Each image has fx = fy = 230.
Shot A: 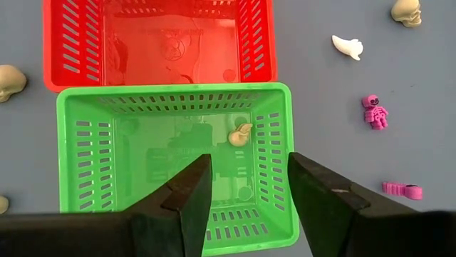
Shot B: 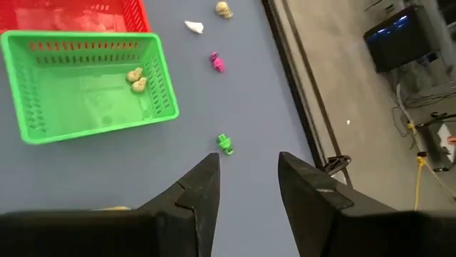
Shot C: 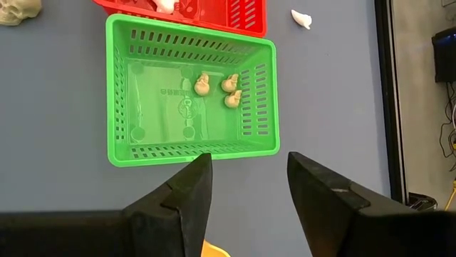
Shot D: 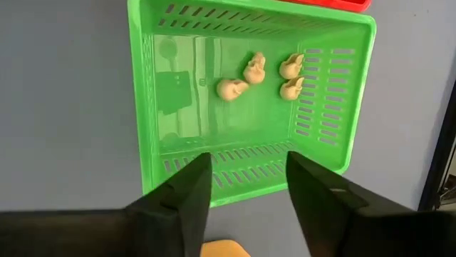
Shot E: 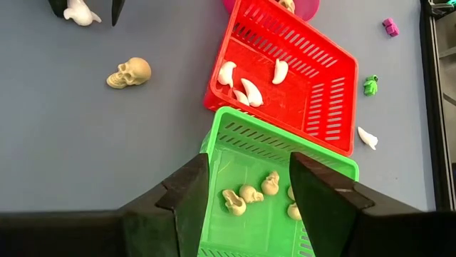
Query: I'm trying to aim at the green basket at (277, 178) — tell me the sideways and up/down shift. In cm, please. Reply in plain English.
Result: Needs 3.8cm right and 6.9cm down to point at the green basket at (277, 178).
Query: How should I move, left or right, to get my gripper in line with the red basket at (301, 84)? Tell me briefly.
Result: My answer: right.
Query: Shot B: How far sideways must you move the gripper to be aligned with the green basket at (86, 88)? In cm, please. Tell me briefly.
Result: 18.9cm left.
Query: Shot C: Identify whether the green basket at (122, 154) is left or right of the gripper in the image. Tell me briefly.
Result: Going by the photo, left.
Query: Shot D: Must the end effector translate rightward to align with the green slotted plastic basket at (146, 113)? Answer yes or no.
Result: no
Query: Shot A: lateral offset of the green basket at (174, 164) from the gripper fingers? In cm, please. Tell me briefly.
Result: 5.7cm left or so.
